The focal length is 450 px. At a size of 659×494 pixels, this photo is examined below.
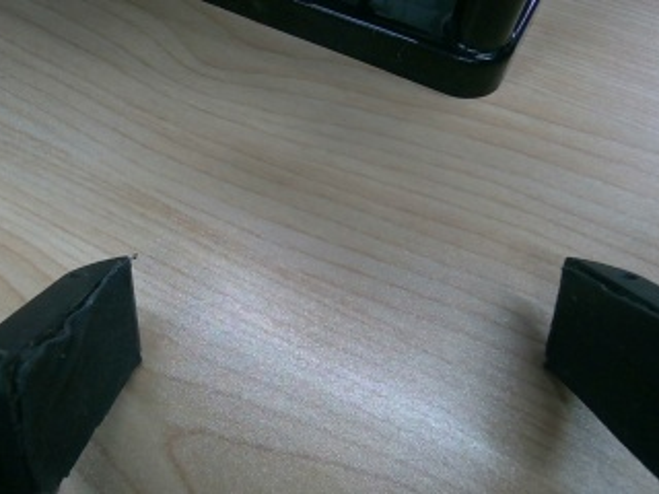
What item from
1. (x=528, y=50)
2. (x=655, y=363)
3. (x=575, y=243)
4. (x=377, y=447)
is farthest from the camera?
(x=528, y=50)

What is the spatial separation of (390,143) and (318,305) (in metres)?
0.052

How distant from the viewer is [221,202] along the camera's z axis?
0.114 m

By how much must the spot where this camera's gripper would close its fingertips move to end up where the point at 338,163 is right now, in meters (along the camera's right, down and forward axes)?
(0.000, -0.029, 0.009)

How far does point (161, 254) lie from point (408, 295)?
6.0cm

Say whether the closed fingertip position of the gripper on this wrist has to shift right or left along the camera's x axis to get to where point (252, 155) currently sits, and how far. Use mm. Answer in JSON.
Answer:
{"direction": "left", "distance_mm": 24}

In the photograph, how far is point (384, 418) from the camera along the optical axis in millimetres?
92

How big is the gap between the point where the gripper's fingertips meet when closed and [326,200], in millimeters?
19

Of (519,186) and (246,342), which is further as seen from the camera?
(519,186)

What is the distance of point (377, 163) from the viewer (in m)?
0.122

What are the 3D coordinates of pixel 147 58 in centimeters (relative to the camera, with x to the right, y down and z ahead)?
(-5.8, -6.0, 13.8)

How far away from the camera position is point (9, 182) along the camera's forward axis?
115 mm

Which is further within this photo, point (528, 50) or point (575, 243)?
point (528, 50)

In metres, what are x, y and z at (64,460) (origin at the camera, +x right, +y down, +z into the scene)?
(-0.037, 0.030, 0.061)

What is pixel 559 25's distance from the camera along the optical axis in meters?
0.151

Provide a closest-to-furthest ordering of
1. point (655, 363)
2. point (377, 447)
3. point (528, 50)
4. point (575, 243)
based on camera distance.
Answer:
point (655, 363) → point (377, 447) → point (575, 243) → point (528, 50)

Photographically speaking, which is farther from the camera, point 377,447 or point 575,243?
point 575,243

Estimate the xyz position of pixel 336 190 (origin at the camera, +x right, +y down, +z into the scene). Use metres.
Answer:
(0.002, -0.015, 0.117)

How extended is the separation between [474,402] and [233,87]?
0.107m

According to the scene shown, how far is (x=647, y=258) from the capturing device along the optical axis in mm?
112

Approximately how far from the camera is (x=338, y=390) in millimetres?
94

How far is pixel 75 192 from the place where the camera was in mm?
114

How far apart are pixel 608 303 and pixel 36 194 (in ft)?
0.428

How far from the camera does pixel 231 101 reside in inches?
5.13

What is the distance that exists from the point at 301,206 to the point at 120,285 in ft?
0.170

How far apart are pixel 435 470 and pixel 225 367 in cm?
4.7

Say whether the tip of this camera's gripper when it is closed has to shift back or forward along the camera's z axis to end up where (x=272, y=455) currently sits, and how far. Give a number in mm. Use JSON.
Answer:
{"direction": "back", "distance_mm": 25}
